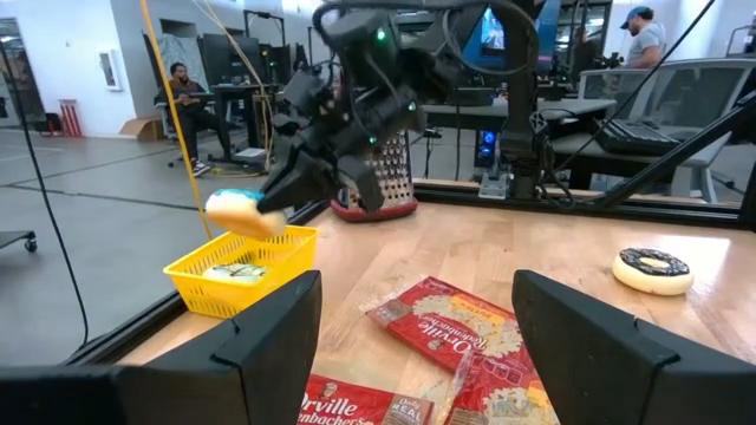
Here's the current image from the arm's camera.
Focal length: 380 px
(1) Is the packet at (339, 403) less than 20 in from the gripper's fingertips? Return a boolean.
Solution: true
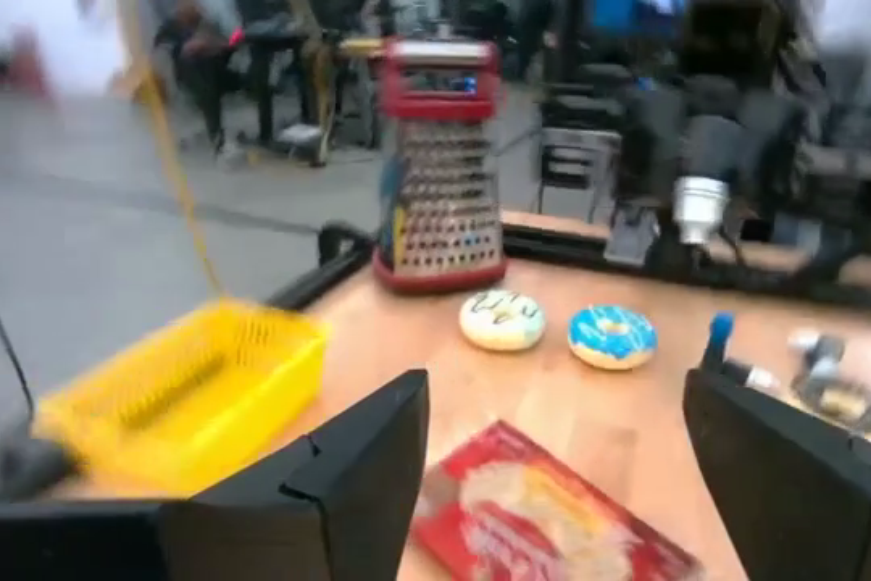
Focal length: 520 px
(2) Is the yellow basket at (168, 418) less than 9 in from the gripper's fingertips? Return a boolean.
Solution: false
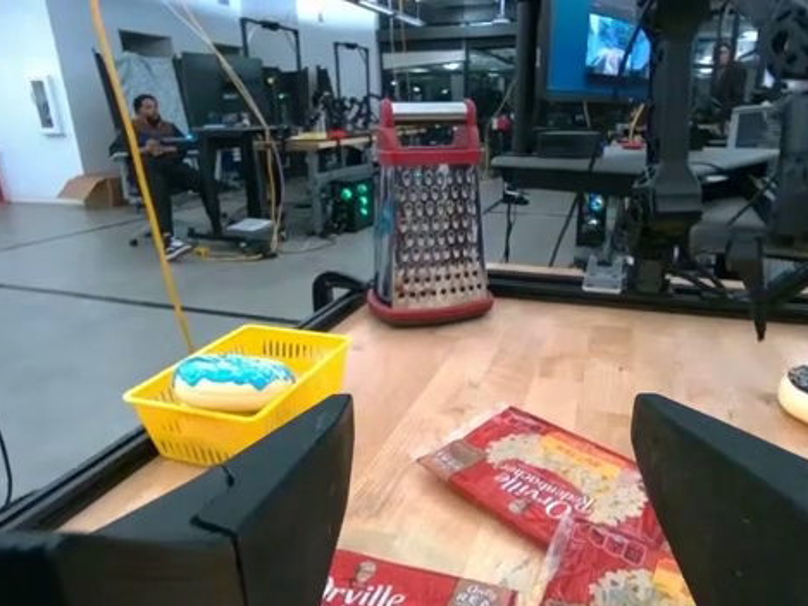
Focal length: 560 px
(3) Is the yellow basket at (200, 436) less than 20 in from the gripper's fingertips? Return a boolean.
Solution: true
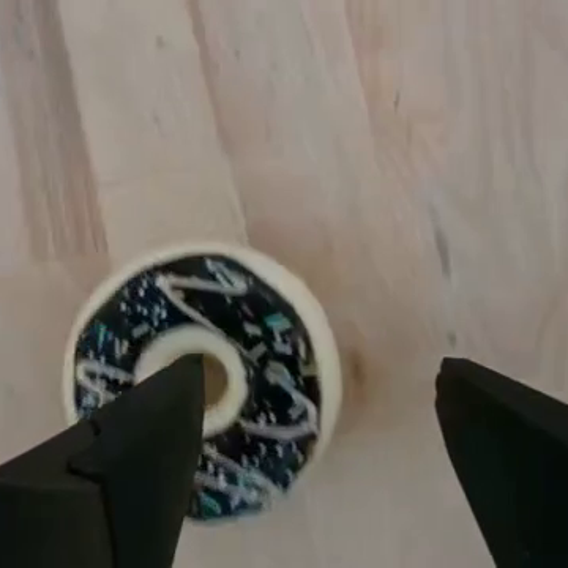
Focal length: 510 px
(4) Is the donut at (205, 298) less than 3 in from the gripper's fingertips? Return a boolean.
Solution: true
